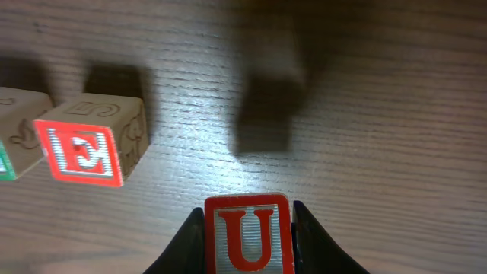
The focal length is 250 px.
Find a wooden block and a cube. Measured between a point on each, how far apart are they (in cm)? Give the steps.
Wooden block: at (92, 132), depth ≈ 9.3 cm
Cube: at (24, 103), depth ≈ 10.6 cm
Difference in the image plane ≈ 4.0 cm
Depth difference = 10.6 − 9.3 = 1.3 cm
Total distance = √(difference in the image plane² + depth difference²) = √(4.0² + 1.3²) = 4.2 cm
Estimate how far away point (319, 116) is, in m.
0.117
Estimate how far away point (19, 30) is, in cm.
10.4
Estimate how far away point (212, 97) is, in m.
0.115
